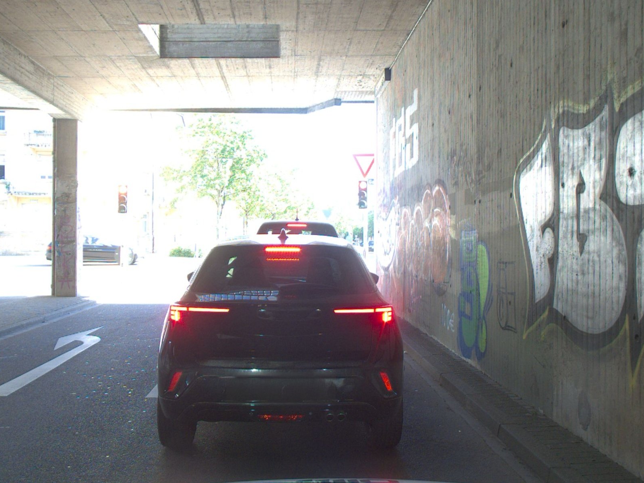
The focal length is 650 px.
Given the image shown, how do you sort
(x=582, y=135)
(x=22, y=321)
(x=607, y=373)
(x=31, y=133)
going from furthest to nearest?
(x=31, y=133) → (x=22, y=321) → (x=582, y=135) → (x=607, y=373)

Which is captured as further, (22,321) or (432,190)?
(22,321)

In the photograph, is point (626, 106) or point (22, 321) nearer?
point (626, 106)

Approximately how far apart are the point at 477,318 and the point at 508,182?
5.67 feet

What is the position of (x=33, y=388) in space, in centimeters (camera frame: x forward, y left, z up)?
(659, 294, -143)

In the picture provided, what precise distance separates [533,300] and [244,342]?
2.90 metres

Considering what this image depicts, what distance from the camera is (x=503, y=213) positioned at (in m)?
6.69

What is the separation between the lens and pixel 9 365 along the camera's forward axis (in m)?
7.60

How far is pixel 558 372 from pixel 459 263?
3.15 metres

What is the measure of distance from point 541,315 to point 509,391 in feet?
3.07

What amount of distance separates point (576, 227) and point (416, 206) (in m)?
6.08

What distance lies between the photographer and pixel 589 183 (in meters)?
4.81

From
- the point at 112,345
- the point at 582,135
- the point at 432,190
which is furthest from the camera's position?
the point at 432,190

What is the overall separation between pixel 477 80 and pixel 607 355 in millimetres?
3930

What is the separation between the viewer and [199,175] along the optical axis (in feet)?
177

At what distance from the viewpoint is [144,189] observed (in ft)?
193

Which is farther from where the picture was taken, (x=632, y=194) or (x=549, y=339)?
(x=549, y=339)

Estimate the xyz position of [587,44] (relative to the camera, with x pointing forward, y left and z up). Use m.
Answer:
(4.88, -1.99, 1.40)

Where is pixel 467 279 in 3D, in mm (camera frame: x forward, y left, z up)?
(7931, -1775, -444)

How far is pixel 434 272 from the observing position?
9.75 m

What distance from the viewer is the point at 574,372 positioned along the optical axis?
5042 mm

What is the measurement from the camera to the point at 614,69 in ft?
14.6

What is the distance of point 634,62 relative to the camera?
13.8 feet
